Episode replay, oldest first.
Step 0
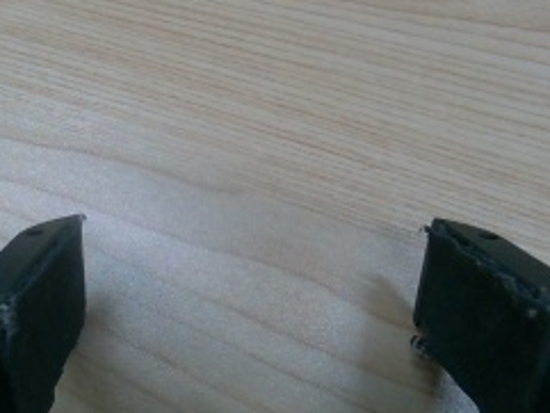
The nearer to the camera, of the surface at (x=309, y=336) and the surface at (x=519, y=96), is the surface at (x=309, y=336).
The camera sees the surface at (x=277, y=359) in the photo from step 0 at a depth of 100 mm.
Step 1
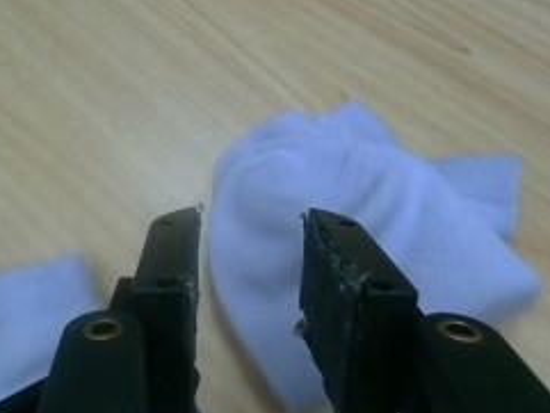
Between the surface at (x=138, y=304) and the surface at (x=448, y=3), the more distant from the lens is the surface at (x=448, y=3).
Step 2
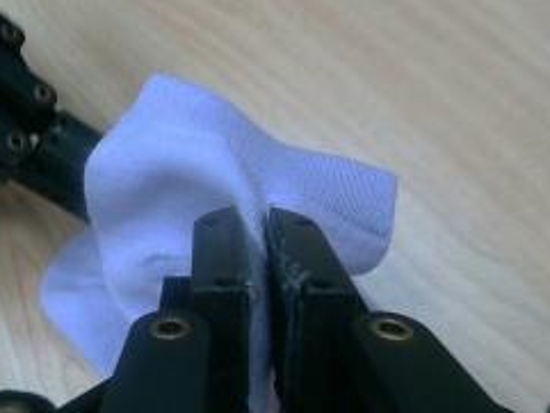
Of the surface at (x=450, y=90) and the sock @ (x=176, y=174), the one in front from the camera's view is the sock @ (x=176, y=174).
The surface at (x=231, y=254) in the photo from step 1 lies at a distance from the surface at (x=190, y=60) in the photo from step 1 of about 96 mm.
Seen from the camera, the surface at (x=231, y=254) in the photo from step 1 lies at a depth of 157 mm.
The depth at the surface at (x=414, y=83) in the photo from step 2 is 209 mm.
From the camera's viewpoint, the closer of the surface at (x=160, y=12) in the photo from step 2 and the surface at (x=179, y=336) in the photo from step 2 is the surface at (x=179, y=336) in the photo from step 2.
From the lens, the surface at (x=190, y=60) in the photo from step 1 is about 210 mm away.
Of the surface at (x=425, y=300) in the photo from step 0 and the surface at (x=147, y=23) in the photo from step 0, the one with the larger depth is the surface at (x=147, y=23) in the photo from step 0.
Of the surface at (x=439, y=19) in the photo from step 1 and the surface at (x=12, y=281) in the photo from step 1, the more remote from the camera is the surface at (x=439, y=19) in the photo from step 1.
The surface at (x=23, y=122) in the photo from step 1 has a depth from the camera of 185 mm.
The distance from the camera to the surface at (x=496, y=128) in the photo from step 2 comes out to 195 mm.
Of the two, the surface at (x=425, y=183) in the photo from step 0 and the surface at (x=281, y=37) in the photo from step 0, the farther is the surface at (x=281, y=37) in the photo from step 0.
